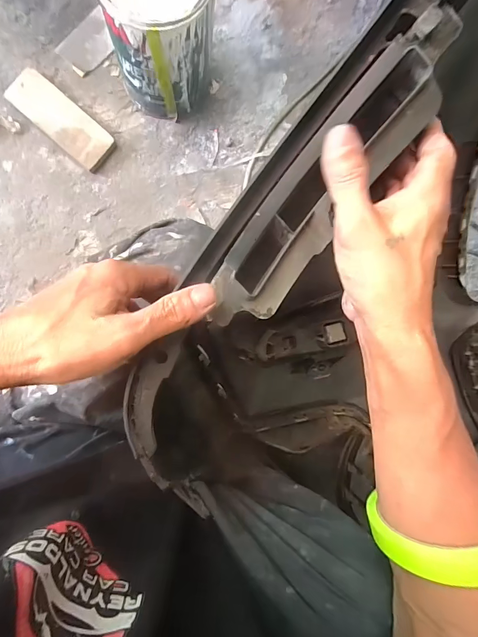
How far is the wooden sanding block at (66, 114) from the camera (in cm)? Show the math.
Opposite edges: (14, 79), (105, 159)
Physical size ≈ 22.6 cm
Apparent size = √((105 - 14)² + (159 - 79)²) = 121 px
Focal length ≈ 340 px
Distance = focal length · physical size / apparent size = 340 · 22.6 / 121 = 63.5 cm
